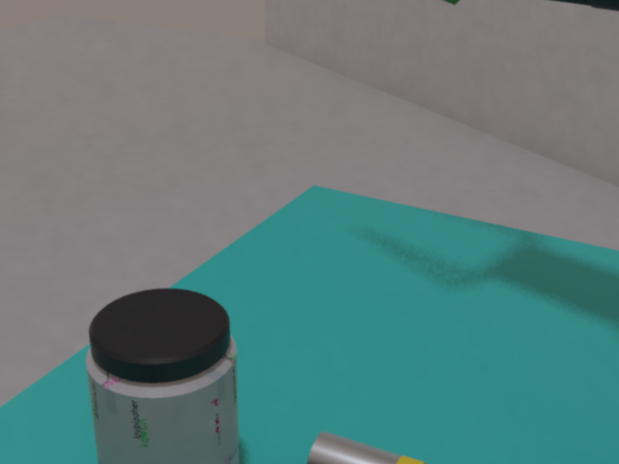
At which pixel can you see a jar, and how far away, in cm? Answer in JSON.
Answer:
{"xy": [164, 383], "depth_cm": 40.6}

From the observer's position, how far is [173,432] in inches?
16.30

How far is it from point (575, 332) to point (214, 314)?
0.323 metres

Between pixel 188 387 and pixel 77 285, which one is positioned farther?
pixel 77 285

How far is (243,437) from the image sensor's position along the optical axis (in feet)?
1.679

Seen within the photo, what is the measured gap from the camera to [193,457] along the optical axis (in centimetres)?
42.6

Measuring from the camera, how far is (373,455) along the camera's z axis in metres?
0.452

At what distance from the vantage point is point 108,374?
0.412 m

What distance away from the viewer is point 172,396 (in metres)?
0.404

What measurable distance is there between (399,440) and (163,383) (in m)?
0.178

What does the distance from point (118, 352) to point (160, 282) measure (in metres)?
2.078

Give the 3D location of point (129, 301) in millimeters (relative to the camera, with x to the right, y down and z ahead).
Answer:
(-100, 39, 448)

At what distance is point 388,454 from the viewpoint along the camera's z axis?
1.490 feet

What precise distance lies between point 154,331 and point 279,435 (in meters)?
0.137

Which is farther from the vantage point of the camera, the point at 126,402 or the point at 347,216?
the point at 347,216

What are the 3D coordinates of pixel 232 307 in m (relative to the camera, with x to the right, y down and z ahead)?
(-0.062, 0.061, 0.656)

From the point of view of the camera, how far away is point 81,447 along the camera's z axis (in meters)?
0.500

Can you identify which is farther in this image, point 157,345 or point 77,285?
point 77,285
